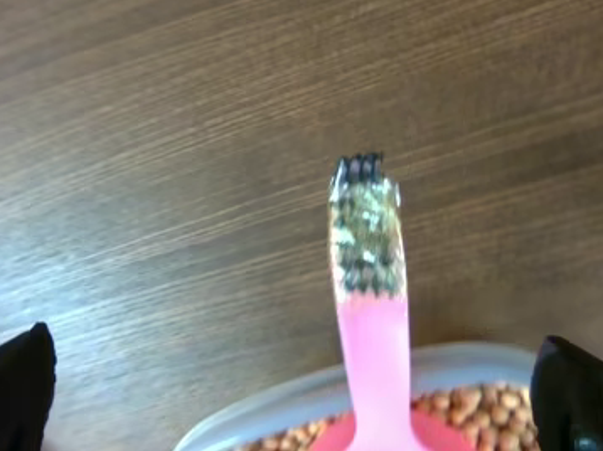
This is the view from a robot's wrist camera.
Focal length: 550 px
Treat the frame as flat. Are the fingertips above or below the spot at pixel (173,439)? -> above
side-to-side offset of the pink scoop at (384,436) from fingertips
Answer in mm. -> 28 millimeters right
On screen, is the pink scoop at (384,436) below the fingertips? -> yes
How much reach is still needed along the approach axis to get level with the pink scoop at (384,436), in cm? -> around 4.6 centimeters
